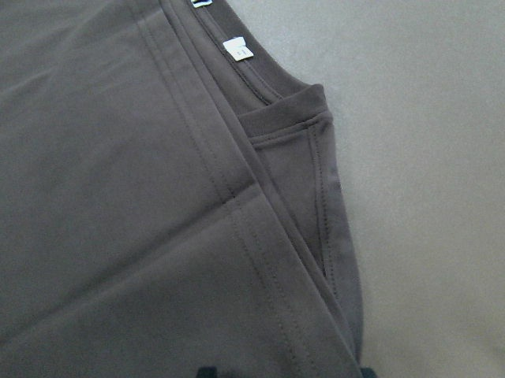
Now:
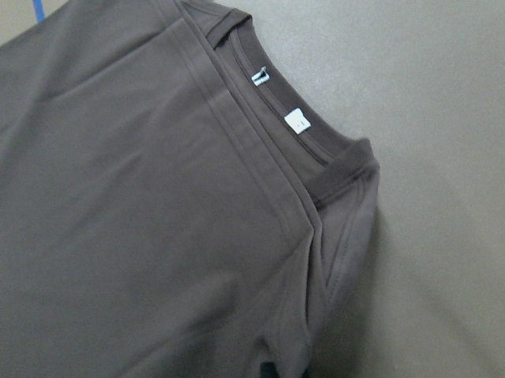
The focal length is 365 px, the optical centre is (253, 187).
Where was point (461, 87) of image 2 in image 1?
[446, 54]
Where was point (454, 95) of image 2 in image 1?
[438, 63]
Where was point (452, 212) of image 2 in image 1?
[437, 205]
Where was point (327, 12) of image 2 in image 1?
out of view
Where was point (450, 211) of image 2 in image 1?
[434, 204]
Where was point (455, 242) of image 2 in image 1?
[441, 246]
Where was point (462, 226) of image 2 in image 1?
[450, 224]
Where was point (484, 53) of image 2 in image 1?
[471, 17]
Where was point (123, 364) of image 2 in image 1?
out of view
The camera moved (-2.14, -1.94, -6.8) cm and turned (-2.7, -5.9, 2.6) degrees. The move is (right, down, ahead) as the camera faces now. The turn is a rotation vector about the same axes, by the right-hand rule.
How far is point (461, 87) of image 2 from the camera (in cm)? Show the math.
Match in image 1: (446, 54)
Lens distortion: small
Without the rotation = (446, 54) rotated by (2.7, 5.9, -2.6) degrees = (494, 15)
Disparity in y = 15 − 87 = -72 px
Pixels from centre = 15 − 187 = -172 px
Depth = (focal length × move down − pixels from centre × move ahead) / disparity = (365 × (-1.94) − (-172) × (-6.8)) / (-72) = (-708.1 − 1169.6) / (-72) = -1877.7 / (-72) = 26.1 cm
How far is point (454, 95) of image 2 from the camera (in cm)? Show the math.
Match in image 1: (438, 63)
Lens distortion: small
Without the rotation = (438, 63) rotated by (2.7, 5.9, -2.6) degrees = (485, 25)
Disparity in y = 25 − 95 = -70 px
Pixels from centre = 25 − 187 = -162 px
Depth = (focal length × move down − pixels from centre × move ahead) / disparity = (365 × (-1.94) − (-162) × (-6.8)) / (-70) = (-708.1 − 1101.6) / (-70) = -1809.7 / (-70) = 25.9 cm
